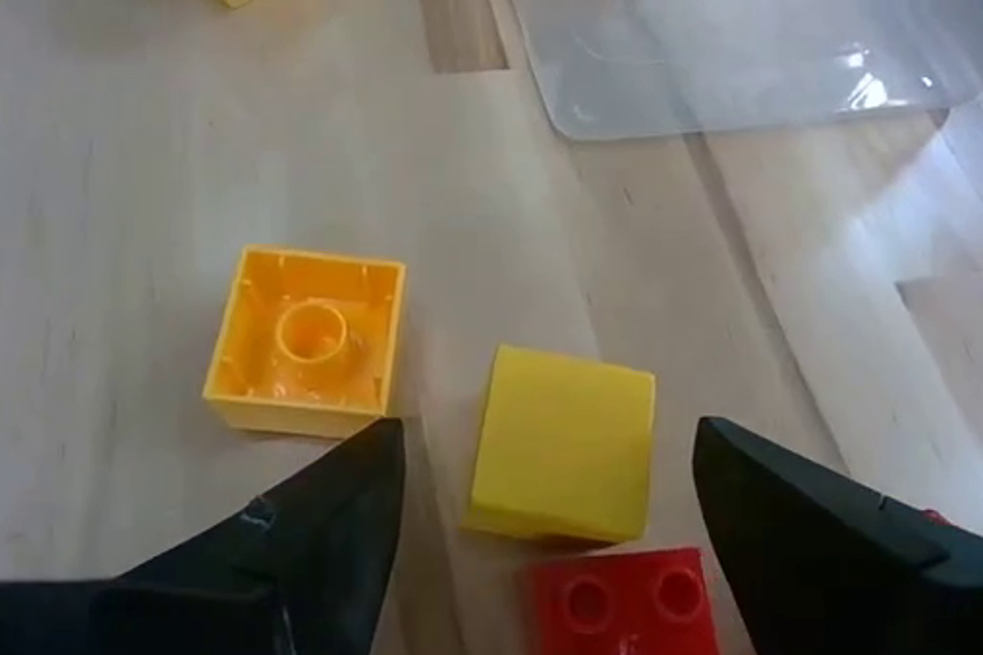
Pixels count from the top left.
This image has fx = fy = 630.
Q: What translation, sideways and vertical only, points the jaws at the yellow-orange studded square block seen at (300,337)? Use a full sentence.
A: The in-plane displacement between the gripper axis and the yellow-orange studded square block seen at (300,337) amounts to 5.0 centimetres to the left and 1.5 centimetres up.
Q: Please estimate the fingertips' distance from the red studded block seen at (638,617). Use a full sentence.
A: The red studded block seen at (638,617) is located 3.0 centimetres from the end effector's fingertips.
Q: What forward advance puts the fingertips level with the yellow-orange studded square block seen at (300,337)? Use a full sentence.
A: The yellow-orange studded square block seen at (300,337) lies ahead of the gripper tips, along the gripper axis, by 1.7 centimetres.
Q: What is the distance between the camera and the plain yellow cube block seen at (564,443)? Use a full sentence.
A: The distance between the camera and the plain yellow cube block seen at (564,443) comes out to 10.9 centimetres.
